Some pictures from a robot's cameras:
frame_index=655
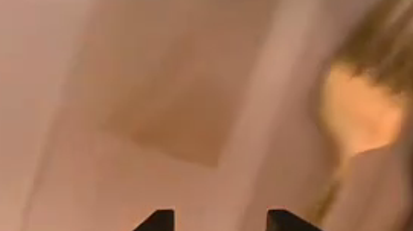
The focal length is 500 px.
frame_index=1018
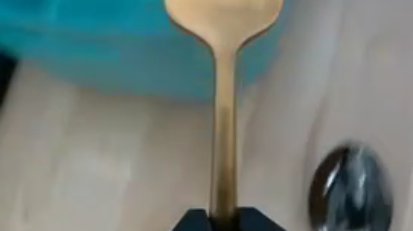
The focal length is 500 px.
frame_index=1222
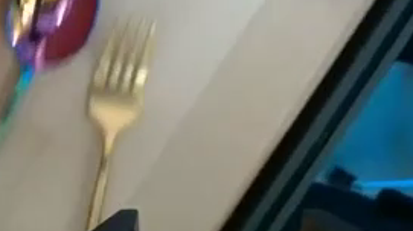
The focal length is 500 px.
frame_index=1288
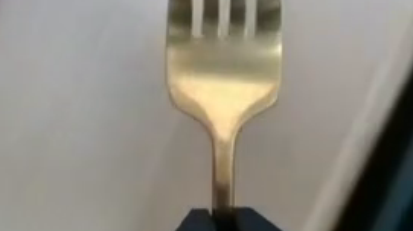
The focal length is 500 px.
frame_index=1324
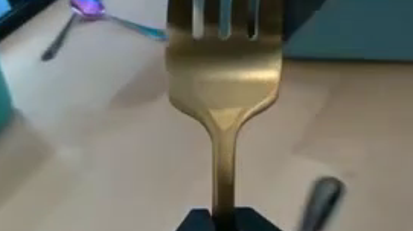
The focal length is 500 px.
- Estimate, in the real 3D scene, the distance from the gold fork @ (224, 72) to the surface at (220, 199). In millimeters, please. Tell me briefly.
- It comes to 27 millimetres.
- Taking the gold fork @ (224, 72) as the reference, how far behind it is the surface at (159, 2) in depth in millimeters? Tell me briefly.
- About 495 millimetres further away.
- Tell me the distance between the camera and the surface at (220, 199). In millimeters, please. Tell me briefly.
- It's about 102 millimetres away.
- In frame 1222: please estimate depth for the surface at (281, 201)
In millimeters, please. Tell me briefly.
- That's 256 millimetres.
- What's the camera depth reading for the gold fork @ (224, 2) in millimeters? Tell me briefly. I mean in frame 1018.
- 105 millimetres.
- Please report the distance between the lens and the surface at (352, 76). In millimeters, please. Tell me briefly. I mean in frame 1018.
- The depth is 269 millimetres.
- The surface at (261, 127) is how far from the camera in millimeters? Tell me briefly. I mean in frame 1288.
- It's about 134 millimetres away.
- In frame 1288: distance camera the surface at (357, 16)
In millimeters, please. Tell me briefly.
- The camera is 135 millimetres from the surface at (357, 16).
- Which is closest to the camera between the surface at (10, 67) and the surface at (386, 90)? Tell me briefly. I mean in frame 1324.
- Pretty sure it's the surface at (386, 90).
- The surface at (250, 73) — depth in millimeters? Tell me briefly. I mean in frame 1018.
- Roughly 270 millimetres.
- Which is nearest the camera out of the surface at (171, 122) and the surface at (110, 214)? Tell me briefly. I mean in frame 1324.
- The surface at (110, 214), I think.
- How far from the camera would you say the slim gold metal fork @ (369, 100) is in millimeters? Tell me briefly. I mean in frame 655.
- Maybe 142 millimetres.
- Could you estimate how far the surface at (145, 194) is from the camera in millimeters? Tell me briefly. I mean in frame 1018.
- That's 269 millimetres.
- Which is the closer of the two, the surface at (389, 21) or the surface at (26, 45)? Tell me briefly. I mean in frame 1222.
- The surface at (26, 45) is nearer.
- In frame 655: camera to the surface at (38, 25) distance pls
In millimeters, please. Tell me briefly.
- 130 millimetres.
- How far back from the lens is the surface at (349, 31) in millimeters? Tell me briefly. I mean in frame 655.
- That's 139 millimetres.
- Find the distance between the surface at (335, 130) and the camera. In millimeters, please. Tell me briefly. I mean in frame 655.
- Estimated at 143 millimetres.
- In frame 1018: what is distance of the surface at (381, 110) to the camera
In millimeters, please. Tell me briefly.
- Roughly 260 millimetres from the viewpoint.
